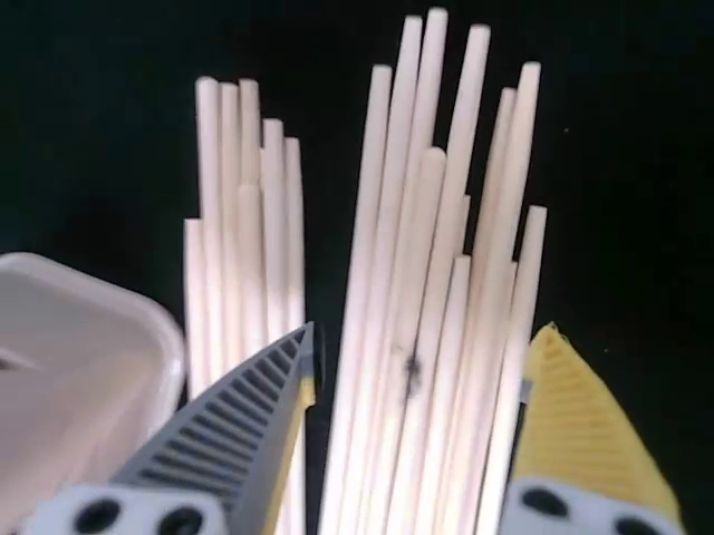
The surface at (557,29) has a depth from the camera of 12.0 cm.
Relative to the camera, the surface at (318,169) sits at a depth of 13.8 cm.
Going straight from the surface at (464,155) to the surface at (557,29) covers 3.5 cm.
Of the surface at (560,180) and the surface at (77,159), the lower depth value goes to the surface at (560,180).
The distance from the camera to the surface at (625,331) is 13.1 cm.
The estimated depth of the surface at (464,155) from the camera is 12.8 cm.
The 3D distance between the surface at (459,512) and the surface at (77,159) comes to 15.3 cm.
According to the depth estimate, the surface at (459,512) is 14.9 cm from the camera.
